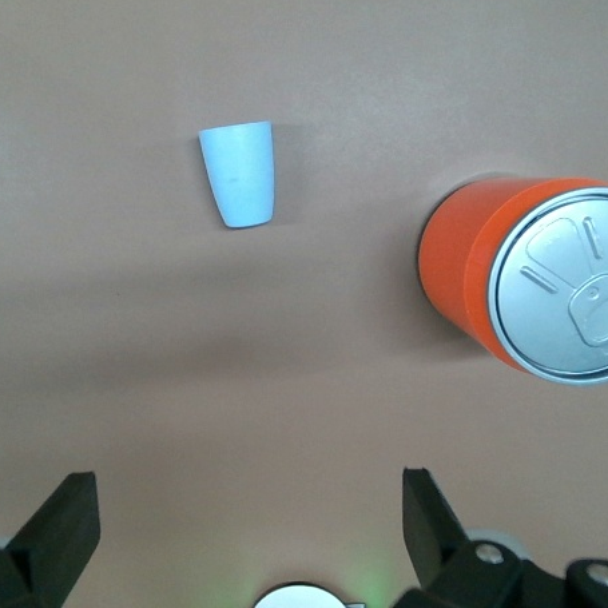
### Which is safer from a crop that removes the top part of the photo, the grey pull-tab lid or the cup?
The grey pull-tab lid.

### Would cropping away the left half of this picture keep the grey pull-tab lid in view?
Yes.

### If the grey pull-tab lid were stacked directly on top of the cup, which way would the grey pull-tab lid have to shift sideways in the image: right or left?
Left.

### If the robot must leave behind whichever item appears nearer the top of the photo, which of the cup or the grey pull-tab lid does it take?
The grey pull-tab lid.

